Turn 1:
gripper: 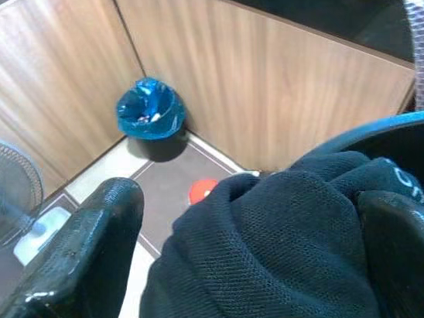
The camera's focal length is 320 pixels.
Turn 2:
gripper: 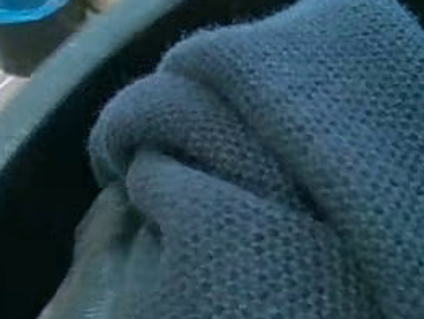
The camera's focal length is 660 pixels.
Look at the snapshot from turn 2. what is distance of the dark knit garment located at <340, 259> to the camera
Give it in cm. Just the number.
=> 6
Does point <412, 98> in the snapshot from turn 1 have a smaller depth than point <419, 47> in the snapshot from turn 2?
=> Nope.
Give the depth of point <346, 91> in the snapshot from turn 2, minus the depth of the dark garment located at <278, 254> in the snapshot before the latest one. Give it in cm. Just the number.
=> -2
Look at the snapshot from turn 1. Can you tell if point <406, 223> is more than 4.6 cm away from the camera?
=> Yep.
